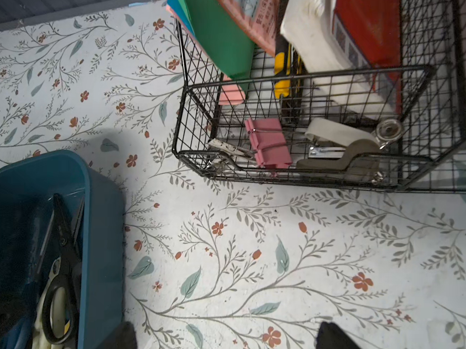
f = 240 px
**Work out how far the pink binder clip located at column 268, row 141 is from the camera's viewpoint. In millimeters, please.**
227 mm.

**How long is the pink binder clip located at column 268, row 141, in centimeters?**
Best guess, 5.1 cm.

